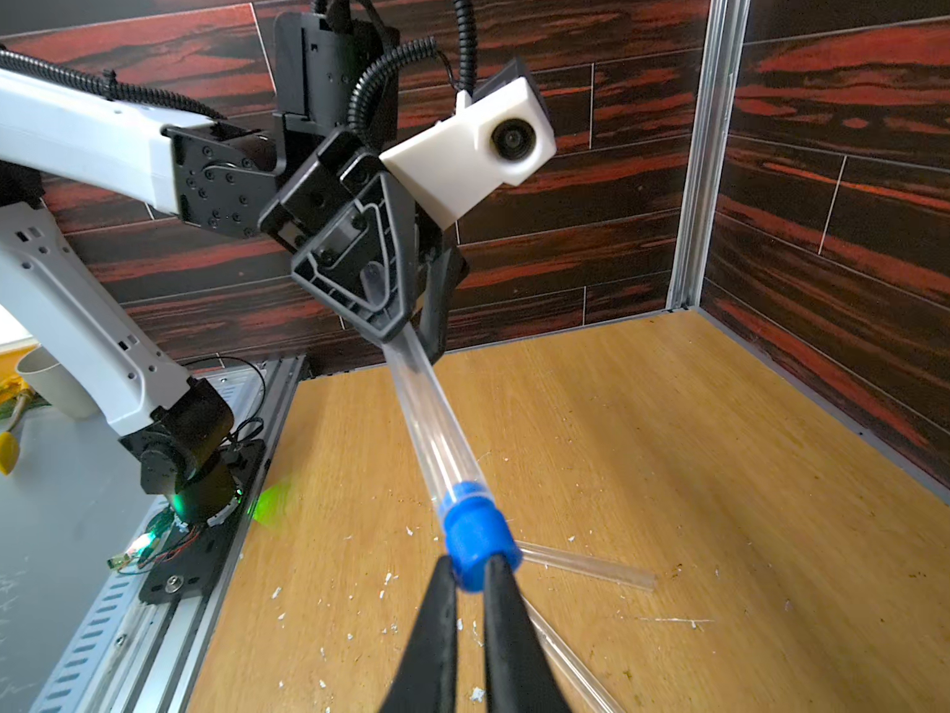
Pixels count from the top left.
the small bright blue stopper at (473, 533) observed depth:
9.6 cm
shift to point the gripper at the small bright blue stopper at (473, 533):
Right: 0.2 cm, up: 0.7 cm
